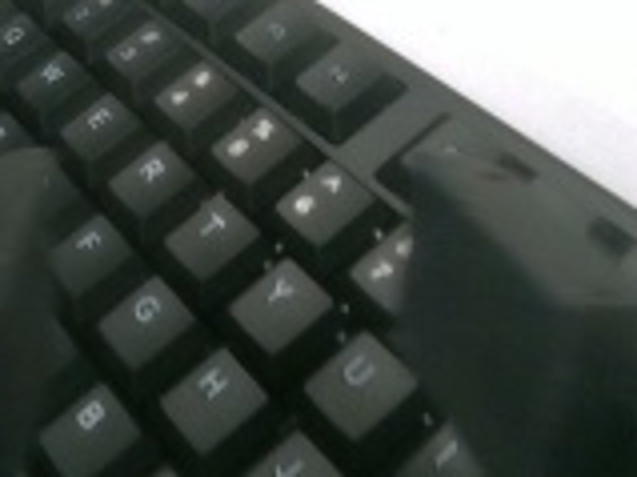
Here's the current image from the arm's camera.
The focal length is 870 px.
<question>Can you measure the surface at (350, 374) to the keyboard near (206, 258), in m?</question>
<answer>0.033</answer>
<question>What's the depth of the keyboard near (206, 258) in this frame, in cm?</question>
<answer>15.6</answer>
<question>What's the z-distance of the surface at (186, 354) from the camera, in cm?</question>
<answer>14.9</answer>
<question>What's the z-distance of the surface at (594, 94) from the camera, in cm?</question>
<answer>19.4</answer>
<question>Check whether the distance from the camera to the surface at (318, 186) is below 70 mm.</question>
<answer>no</answer>
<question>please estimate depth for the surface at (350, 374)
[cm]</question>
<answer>14.3</answer>
